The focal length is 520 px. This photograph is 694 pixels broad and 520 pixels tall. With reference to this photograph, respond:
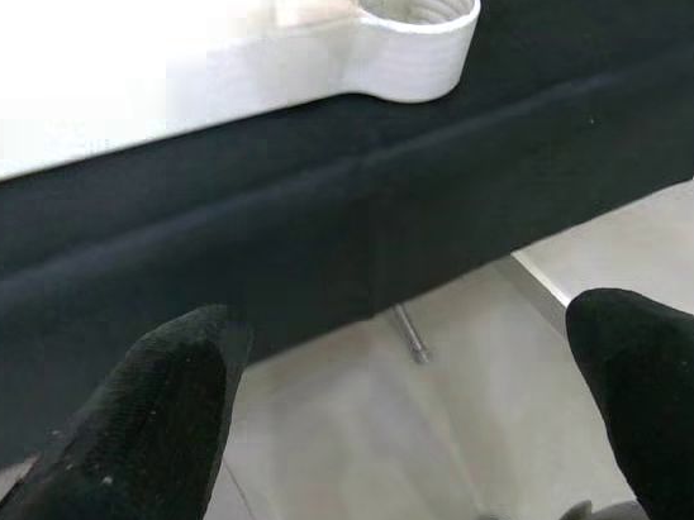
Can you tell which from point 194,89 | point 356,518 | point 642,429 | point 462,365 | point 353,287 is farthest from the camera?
point 462,365

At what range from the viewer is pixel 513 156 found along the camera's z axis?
0.28 metres

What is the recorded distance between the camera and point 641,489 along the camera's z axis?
0.07 meters

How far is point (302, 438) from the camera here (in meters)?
0.89

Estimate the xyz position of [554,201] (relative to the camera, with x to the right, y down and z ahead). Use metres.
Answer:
(0.131, -0.037, 0.320)

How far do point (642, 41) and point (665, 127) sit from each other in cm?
6.2

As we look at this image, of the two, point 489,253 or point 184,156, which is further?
point 489,253

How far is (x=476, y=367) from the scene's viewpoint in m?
0.96

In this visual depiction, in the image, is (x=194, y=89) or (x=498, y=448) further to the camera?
(x=498, y=448)

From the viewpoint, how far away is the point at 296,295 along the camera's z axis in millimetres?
275

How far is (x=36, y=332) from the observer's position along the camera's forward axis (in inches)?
8.65

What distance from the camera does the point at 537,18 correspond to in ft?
1.13

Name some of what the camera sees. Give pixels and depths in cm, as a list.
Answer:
- pale floor (381, 463): 86.4 cm

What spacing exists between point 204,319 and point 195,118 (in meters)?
0.18

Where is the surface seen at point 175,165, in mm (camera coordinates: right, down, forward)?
(-81, -45, 248)

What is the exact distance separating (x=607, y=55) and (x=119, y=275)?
1.022ft

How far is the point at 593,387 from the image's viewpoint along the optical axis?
0.298ft

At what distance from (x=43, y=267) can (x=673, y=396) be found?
22.1cm
